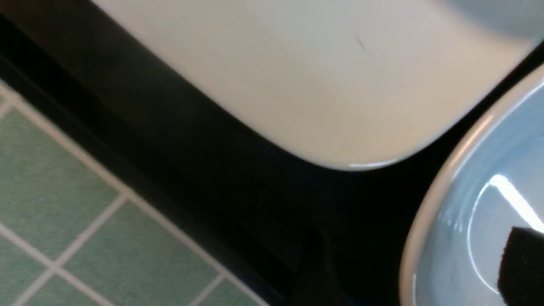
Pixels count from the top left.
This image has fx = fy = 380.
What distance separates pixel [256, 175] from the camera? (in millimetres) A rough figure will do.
141 mm

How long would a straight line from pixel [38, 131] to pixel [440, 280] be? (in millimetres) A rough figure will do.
152 mm

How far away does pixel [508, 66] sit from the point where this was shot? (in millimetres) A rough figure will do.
116 mm

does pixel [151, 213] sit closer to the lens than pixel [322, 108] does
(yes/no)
no

